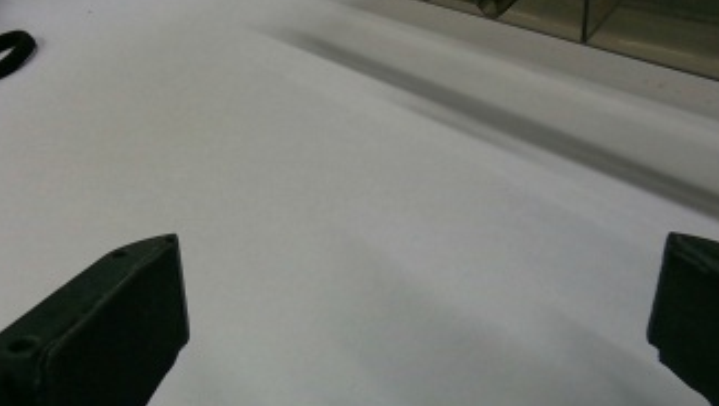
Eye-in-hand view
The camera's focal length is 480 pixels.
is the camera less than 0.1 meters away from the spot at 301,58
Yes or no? No.
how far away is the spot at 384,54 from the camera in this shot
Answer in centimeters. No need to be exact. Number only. 21
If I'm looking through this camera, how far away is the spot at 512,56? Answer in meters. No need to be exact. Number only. 0.19
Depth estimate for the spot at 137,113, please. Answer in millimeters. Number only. 234
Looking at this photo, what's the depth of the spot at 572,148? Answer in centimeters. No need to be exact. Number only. 15
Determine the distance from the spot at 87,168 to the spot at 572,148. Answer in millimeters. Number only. 201
